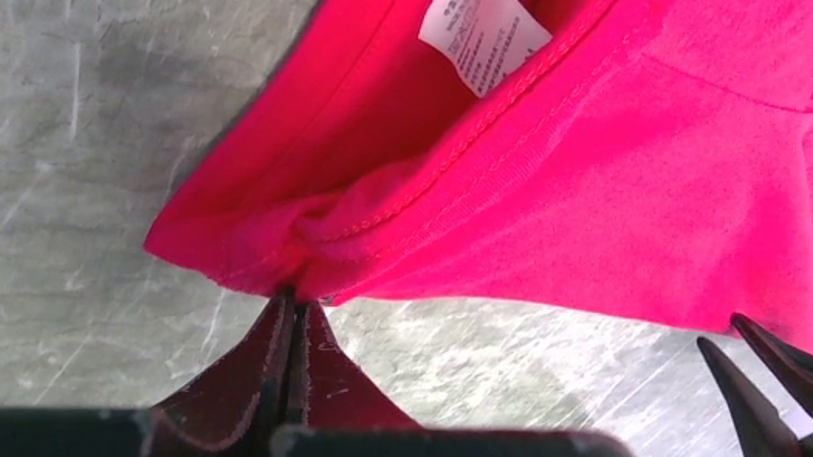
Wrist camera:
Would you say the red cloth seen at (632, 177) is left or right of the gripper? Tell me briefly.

Right for the red cloth.

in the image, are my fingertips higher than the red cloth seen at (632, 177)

No.

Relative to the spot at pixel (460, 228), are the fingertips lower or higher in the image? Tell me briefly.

The fingertips are lower in the image.

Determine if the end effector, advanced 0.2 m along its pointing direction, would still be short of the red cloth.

no

